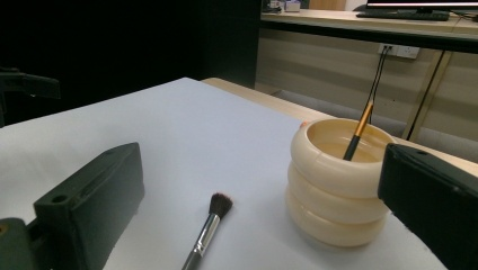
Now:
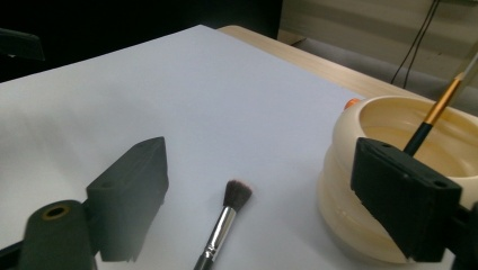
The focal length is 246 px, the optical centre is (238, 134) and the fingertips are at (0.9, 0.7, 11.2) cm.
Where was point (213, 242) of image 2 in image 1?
[201, 241]
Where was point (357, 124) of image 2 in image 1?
[308, 140]
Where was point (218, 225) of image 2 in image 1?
[204, 228]
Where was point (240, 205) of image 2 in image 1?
[223, 213]
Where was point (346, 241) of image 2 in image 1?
[310, 233]
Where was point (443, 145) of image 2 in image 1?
[371, 153]
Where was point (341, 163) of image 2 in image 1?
[298, 168]
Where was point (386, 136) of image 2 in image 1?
[332, 150]
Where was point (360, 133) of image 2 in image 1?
[313, 147]
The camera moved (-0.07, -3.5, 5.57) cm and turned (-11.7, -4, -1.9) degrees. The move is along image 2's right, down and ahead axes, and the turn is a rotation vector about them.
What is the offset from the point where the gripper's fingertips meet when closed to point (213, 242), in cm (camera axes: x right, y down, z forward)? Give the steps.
Match in image 1: (201, 241)
Lens distortion: small
With the camera's turn undone = (201, 241) rotated by (11.7, 4, 1.9) degrees = (218, 184)
Parallax in y = 184 - 242 = -58 px
Pixels from centre = 184 - 134 = 50 px
Depth = (focal length × move down - pixels from centre × move ahead) / parallax = (246 × (-3.5) - 50 × 5.57) / (-58) = (-861 - 278.5) / (-58) = -1139.5 / (-58) = 19.6 cm
Right of the camera ≈ -2.0 cm
Down from the camera ≈ 8.8 cm
Offset = (right, down, depth) - fingertips = (-2.0, 8.8, 19.6) - (0.9, 0.7, 11.2) = (-2.9, 8.1, 8.4) cm
Between the fingers? no
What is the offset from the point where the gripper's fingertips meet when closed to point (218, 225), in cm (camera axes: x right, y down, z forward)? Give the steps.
Match in image 1: (204, 228)
Lens distortion: small
With the camera's turn undone = (204, 228) rotated by (11.7, 4, 1.9) degrees = (221, 173)
Parallax in y = 173 - 225 = -52 px
Pixels from centre = 173 - 134 = 39 px
Depth = (focal length × move down - pixels from centre × move ahead) / parallax = (246 × (-3.5) - 39 × 5.57) / (-52) = (-861 - 217.23) / (-52) = -1078.23 / (-52) = 20.7 cm
Right of the camera = (x - centre x) × depth / focal length = (218 - 238) × 20.7 / 246 = -1.7 cm
Down from the camera = (y - centre y) × depth / focal length = (225 - 134) × 20.7 / 246 = 7.7 cm
Offset = (right, down, depth) - fingertips = (-1.7, 7.7, 20.7) - (0.9, 0.7, 11.2) = (-2.6, 7.0, 9.5) cm
Between the fingers? no
